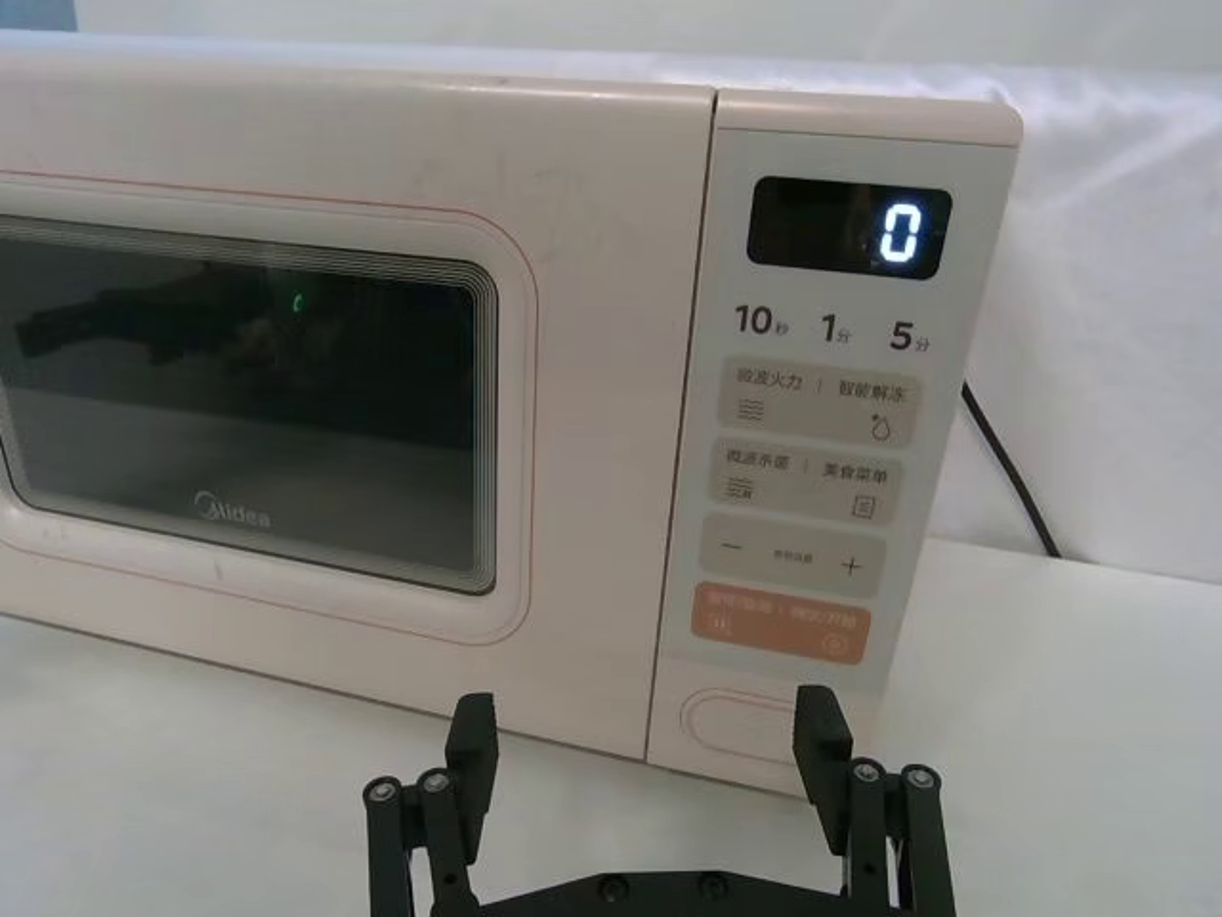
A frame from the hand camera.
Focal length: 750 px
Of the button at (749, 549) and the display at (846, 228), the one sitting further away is the button.
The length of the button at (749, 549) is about 5.8 cm.
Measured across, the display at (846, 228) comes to 2.3 cm.
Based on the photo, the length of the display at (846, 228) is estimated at 5.3 cm.
